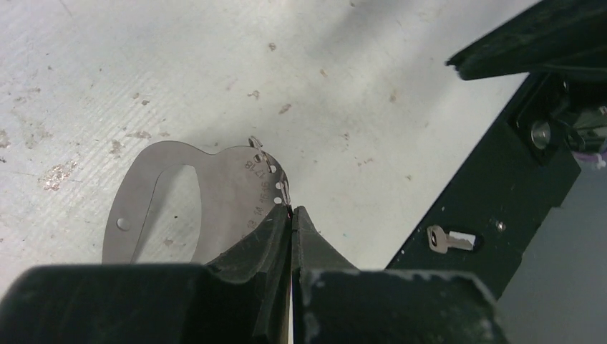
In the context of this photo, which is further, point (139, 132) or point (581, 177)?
point (581, 177)

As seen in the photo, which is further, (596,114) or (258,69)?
(596,114)

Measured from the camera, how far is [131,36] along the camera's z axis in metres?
0.189

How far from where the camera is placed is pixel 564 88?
1.065 feet

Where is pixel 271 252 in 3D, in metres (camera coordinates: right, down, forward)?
(-0.009, 0.022, 0.088)

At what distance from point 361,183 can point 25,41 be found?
234 millimetres

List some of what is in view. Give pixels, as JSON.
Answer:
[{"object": "keyring", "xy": [215, 194]}]

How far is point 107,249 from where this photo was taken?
19.1cm

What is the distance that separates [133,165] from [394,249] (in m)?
0.214

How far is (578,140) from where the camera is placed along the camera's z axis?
0.349 m

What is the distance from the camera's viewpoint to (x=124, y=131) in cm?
19.1

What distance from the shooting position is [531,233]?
1.093 ft

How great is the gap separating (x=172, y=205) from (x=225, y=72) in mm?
96

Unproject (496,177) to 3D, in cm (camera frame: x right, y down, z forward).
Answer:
(19.6, 0.2, 30.9)

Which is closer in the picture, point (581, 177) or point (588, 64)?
point (588, 64)

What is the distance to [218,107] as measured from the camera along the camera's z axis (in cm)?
21.0

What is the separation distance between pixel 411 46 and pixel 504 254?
0.231 metres

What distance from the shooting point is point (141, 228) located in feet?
0.646
